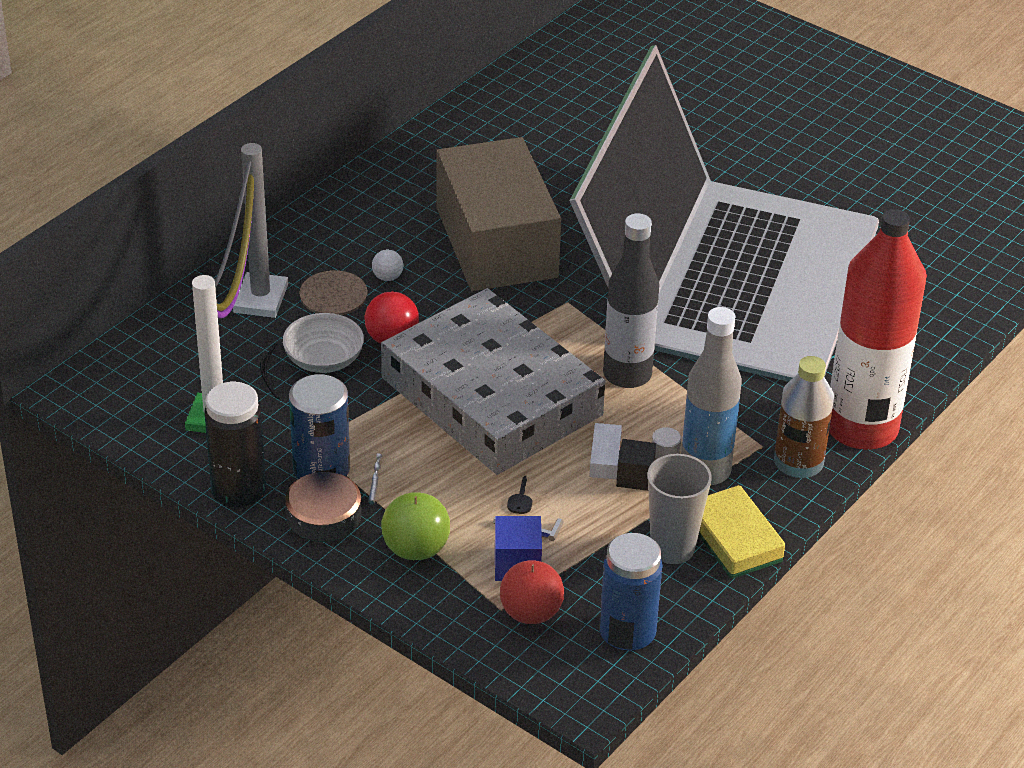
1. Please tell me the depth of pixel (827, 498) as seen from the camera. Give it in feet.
8.9 feet
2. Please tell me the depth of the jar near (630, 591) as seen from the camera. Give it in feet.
8.1 feet
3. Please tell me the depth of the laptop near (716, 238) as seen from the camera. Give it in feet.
10.0 feet
